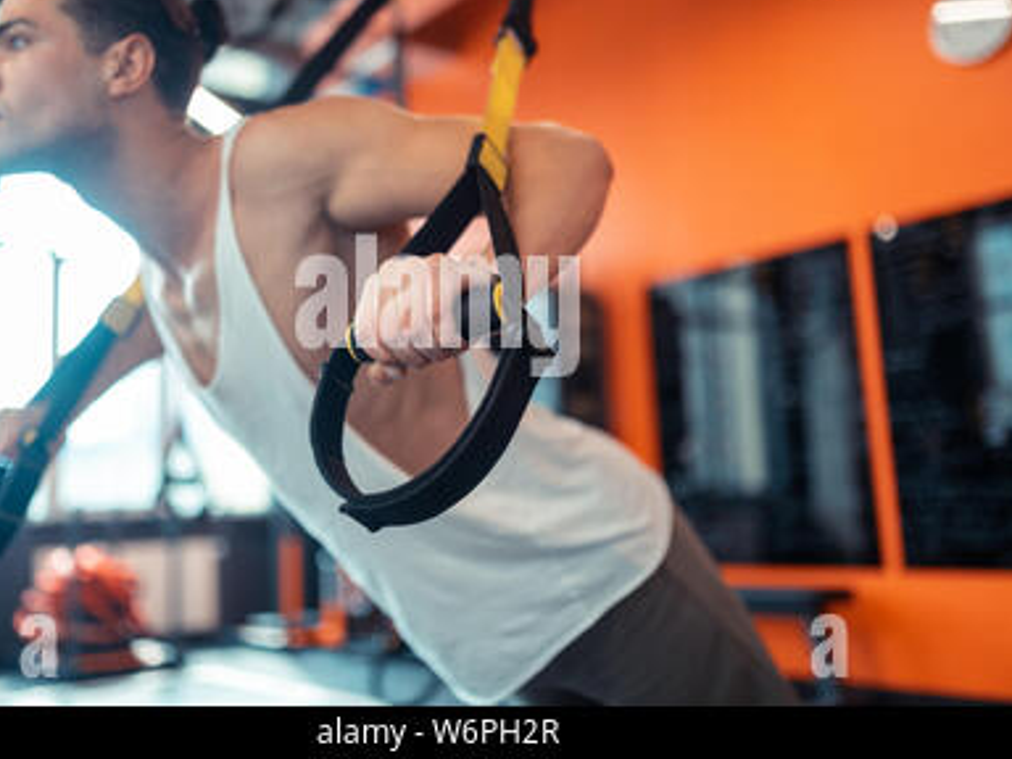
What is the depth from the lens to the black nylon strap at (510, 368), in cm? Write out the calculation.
Edges: (480, 137), (368, 530)
Real size across the view ≈ 26.0 cm
Apparent size = √((480 - 368)² + (530 - 137)²) = 409 px
Focal length ≈ 990 px
Depth = focal length × real size / apparent size = 990 × 26.0 / 409 = 62.9 cm
